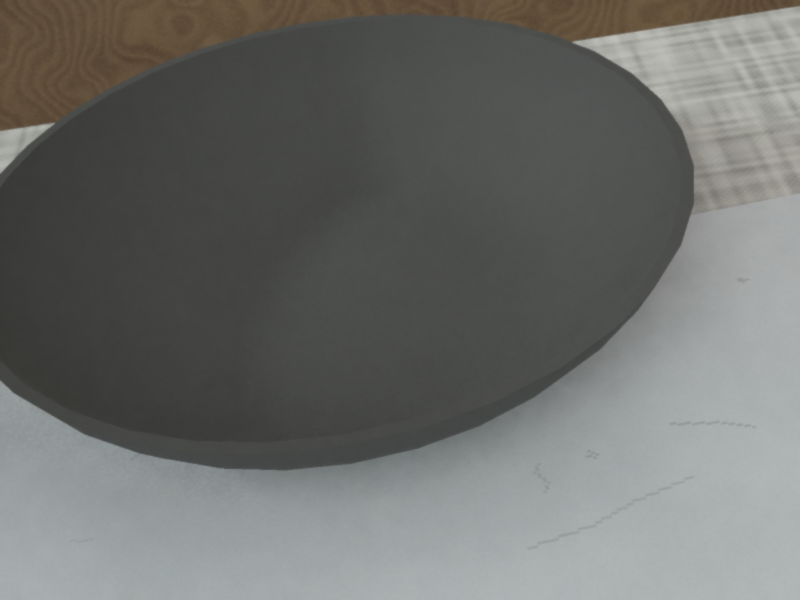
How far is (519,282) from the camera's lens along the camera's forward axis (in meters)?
0.338

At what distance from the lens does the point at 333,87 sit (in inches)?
15.37

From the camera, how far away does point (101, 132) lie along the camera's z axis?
14.62 inches

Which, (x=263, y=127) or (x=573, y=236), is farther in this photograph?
(x=263, y=127)

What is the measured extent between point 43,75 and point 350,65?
40.5 cm

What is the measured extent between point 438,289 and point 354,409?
45mm

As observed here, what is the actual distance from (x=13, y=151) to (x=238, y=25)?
1.076ft

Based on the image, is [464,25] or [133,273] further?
[464,25]

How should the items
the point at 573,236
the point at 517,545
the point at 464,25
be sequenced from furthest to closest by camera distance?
1. the point at 464,25
2. the point at 573,236
3. the point at 517,545

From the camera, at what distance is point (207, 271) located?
35.9cm

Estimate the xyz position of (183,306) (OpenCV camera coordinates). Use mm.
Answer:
(-55, 2, 349)

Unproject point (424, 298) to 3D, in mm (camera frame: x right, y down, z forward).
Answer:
(6, 0, 338)

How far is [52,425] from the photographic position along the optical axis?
32.6cm

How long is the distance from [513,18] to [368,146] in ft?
1.273

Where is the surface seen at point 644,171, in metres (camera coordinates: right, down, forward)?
(0.059, -0.031, 0.330)

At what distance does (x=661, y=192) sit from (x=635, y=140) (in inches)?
0.95

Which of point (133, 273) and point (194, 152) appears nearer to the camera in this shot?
point (133, 273)

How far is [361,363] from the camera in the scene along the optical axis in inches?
12.70

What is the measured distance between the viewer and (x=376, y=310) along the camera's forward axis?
1.107ft

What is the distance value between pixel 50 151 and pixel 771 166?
0.628 ft

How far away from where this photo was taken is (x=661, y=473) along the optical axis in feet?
0.948

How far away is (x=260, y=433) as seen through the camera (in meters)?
0.305

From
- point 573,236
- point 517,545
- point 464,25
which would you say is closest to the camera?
point 517,545
